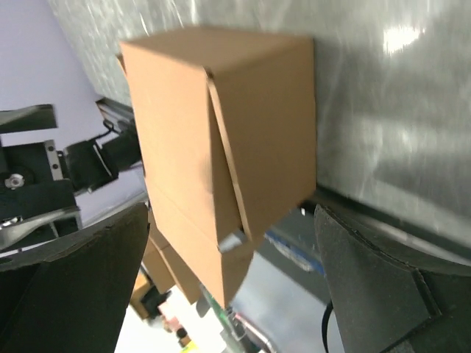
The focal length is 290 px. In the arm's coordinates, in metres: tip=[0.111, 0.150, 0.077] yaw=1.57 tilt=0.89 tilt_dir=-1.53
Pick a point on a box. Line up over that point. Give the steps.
Box: at (223, 97)
Going straight down, the gripper lands at: (260, 190)
Error right in the picture ~ -0.019 m
Error up in the picture ~ 0.053 m
Picture right, in the arm's axes = (cos(yaw), sin(yaw)) = (cos(1.57), sin(1.57)) = (0.001, 1.000)
Picture up, in the arm's axes = (-sin(yaw), cos(yaw)) = (-1.000, 0.001)
Move = error right * picture right + error up * picture up = -0.019 * (0.001, 1.000) + 0.053 * (-1.000, 0.001) = (-0.053, -0.019) m
Goal = tip + move = (0.111, 0.150) + (-0.053, -0.019) = (0.058, 0.131) m
Length of the move = sqrt((-0.053)**2 + (-0.019)**2) = 0.056 m
Lined up before the move (within 0.02 m)? 0.056 >= 0.02, so no
